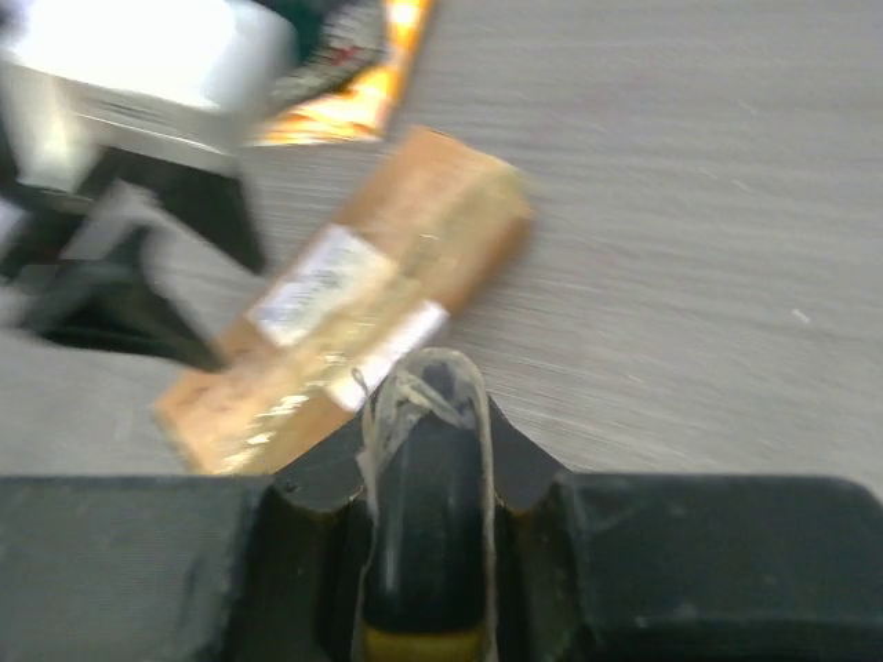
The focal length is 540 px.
the box @ (x=409, y=248) left/right of gripper: left
